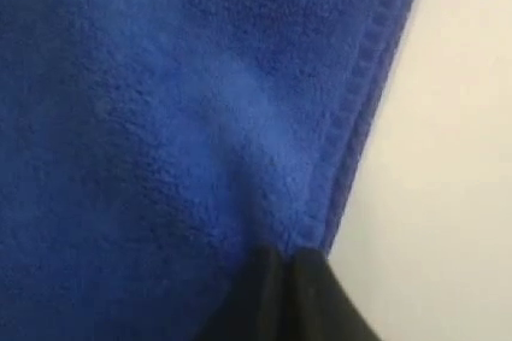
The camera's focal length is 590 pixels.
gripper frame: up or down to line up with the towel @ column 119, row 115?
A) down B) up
B)

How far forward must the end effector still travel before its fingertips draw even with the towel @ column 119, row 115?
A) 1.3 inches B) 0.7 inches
A)

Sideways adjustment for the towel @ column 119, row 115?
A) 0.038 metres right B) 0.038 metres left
B)

